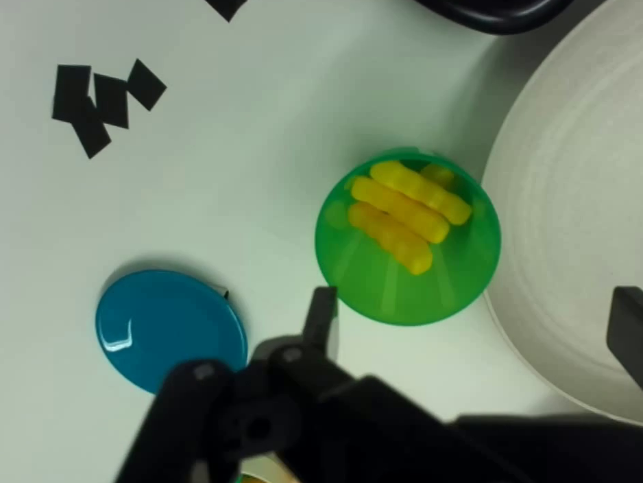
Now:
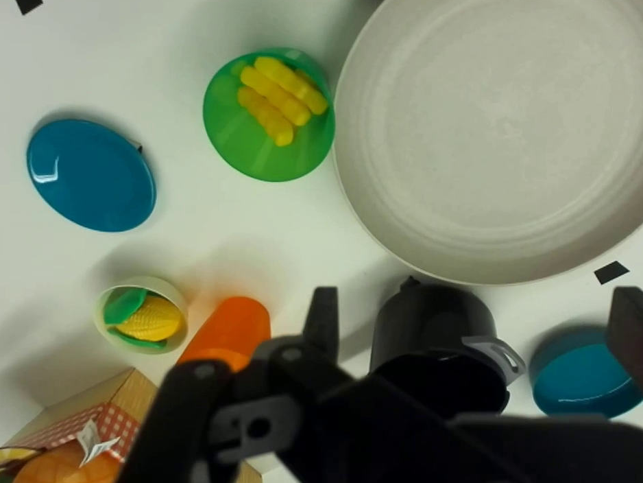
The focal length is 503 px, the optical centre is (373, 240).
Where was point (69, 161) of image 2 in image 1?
[144, 321]
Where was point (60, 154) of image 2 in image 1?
[134, 314]
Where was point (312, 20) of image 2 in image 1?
[431, 109]
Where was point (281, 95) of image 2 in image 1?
[407, 206]
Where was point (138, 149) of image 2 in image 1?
[224, 295]
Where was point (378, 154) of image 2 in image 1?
[532, 263]
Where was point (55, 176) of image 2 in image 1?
[128, 341]
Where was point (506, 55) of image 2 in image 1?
out of view
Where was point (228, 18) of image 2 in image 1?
[326, 123]
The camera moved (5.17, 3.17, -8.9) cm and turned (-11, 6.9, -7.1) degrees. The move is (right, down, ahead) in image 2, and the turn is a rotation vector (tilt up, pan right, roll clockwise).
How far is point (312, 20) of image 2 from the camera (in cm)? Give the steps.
Same point in image 1: (431, 109)
Lens distortion: small
Corrected for the turn = (431, 109) rotated by (11, -6.9, 7.1) degrees = (395, 6)
Disparity in x = 395 − 312 = 83 px
Pixels from centre = 395 − 373 = 22 px
Depth = (focal length × move right − pixels from centre × move ahead) ÷ disparity = (503 × 5.17 − 22 × (-8.9)) ÷ 83 = (2600.51 − (-195.8)) ÷ 83 = 2796.31 ÷ 83 = 33.7 cm
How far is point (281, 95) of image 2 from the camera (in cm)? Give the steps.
Same point in image 1: (407, 206)
Lens distortion: small
Corrected for the turn = (407, 206) rotated by (11, -6.9, 7.1) degrees = (357, 108)
Disparity in x = 357 − 281 = 76 px
Pixels from centre = 357 − 373 = -16 px
Depth = (focal length × move right − pixels from centre × move ahead) ÷ disparity = (503 × 5.17 − (-16) × (-8.9)) ÷ 76 = (2600.51 − 142.4) ÷ 76 = 2458.11 ÷ 76 = 32.3 cm
